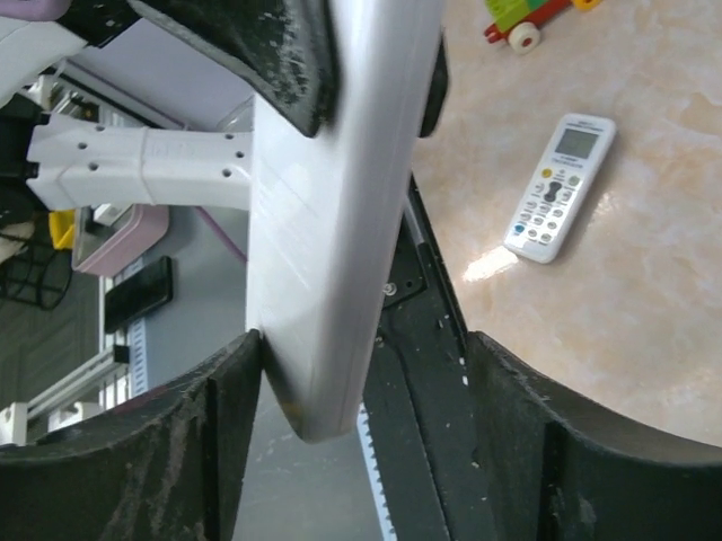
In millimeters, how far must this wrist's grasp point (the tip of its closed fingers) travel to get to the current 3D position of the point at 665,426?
301

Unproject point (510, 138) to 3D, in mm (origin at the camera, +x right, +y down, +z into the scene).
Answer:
(145, -128, 468)

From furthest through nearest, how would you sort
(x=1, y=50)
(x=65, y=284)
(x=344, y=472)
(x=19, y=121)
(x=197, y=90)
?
(x=65, y=284) → (x=197, y=90) → (x=344, y=472) → (x=19, y=121) → (x=1, y=50)

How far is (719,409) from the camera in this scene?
12.66 inches

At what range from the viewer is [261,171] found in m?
0.124

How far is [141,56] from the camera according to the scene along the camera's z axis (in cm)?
64.1

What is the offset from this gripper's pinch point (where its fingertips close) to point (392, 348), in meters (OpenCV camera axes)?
(0.030, 0.056, 0.331)

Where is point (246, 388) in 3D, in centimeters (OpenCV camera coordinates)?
(-3.0, 3.1, 12.8)

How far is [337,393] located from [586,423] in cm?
5.6

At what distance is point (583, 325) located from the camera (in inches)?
15.26

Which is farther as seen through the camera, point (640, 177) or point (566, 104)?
point (566, 104)

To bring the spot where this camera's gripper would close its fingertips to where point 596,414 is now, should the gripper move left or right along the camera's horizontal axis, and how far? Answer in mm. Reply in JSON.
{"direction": "right", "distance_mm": 41}

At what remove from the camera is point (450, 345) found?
450 mm

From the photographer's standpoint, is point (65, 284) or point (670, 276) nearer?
point (670, 276)

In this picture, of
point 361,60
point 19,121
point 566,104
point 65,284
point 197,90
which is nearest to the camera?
point 361,60

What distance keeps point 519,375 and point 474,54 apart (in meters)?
0.494

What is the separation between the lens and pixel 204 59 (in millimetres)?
663

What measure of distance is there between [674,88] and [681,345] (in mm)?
211

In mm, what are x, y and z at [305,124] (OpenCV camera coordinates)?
(-10, -26, 87)

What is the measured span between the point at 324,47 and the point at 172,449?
72mm

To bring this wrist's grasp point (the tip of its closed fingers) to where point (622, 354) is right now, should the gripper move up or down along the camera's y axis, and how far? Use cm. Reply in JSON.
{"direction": "down", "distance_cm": 4.3}

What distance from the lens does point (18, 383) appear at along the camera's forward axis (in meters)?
2.838

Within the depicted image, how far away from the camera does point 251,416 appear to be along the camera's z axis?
0.434ft

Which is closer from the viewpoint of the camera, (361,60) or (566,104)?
(361,60)

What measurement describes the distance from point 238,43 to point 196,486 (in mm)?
89

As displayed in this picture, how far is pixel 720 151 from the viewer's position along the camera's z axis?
0.359 metres

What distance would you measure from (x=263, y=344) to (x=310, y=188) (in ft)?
0.194
